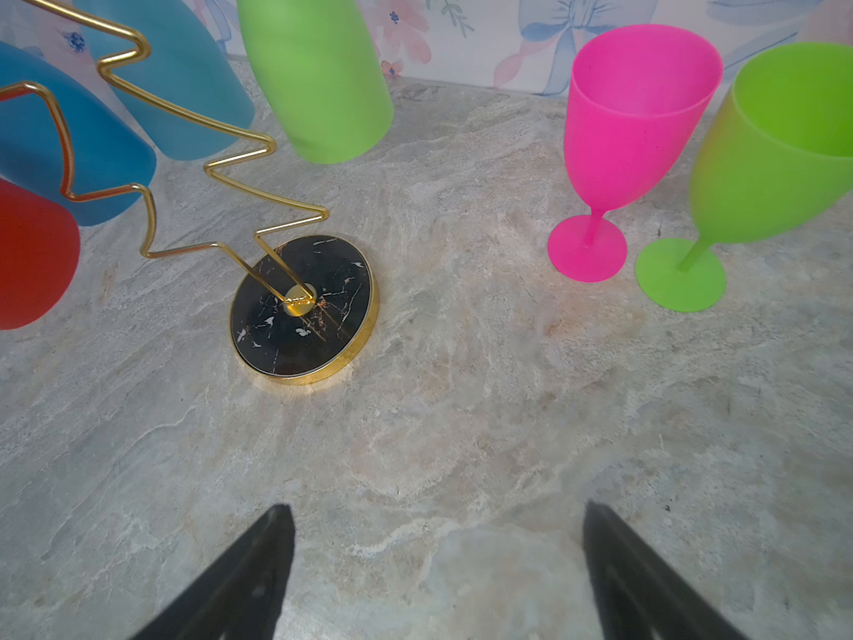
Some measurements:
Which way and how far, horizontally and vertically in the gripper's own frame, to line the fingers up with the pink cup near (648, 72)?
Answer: right by 15 cm and up by 12 cm
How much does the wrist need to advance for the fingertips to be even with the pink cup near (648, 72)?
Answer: 22 cm
